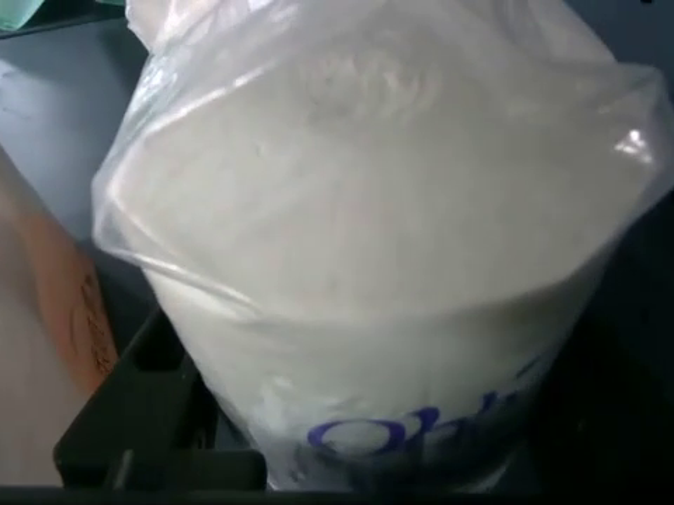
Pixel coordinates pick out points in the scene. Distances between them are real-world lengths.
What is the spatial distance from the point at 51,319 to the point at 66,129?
0.201 m

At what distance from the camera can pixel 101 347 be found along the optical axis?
0.641ft

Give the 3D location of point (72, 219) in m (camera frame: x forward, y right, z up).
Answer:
(0.255, -0.150, 0.019)

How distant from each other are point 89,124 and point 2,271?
0.211m

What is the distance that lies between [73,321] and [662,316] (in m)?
0.244

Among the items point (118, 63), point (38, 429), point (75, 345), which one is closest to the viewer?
point (38, 429)

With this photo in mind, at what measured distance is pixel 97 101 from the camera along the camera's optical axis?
323mm

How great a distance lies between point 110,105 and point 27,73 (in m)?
0.077

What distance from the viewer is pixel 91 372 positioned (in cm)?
17.1

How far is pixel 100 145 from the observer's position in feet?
0.968

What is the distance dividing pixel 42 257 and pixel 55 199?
0.391 feet

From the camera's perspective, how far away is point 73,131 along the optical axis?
11.84 inches

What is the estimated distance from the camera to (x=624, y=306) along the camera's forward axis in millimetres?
211

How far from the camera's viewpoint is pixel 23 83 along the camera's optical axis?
1.069ft

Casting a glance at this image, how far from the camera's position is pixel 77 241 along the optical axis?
0.246 metres

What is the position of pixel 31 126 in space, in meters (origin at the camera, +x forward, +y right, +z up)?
(0.299, -0.205, 0.085)

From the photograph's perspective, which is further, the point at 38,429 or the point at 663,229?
the point at 663,229

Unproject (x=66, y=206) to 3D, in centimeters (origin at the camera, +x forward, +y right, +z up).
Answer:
(26.1, -15.7, 2.7)

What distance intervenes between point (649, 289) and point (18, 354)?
0.237 meters

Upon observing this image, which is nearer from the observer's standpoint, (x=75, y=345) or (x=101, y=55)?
(x=75, y=345)

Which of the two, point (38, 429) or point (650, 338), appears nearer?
point (38, 429)

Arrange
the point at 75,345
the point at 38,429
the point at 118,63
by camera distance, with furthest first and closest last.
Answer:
1. the point at 118,63
2. the point at 75,345
3. the point at 38,429

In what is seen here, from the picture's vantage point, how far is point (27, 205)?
0.550 feet
